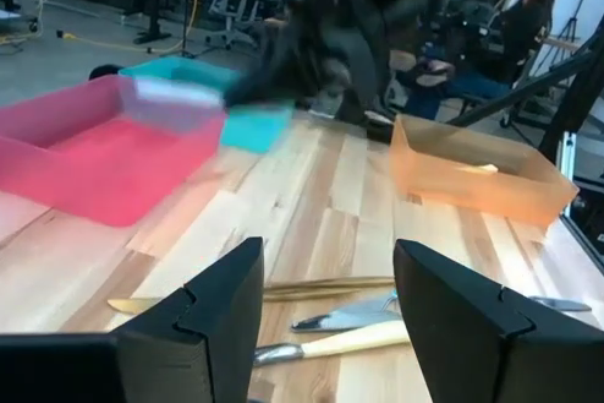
**Give me the in-plane correction for aiming the gripper at the blade at (126, 305).**
I'd say 13.9 centimetres to the left and 13.4 centimetres down.

**Determine if the end effector, advanced 10 centimetres along its pointing direction, would still be short of the blade at (126, 305).**
yep

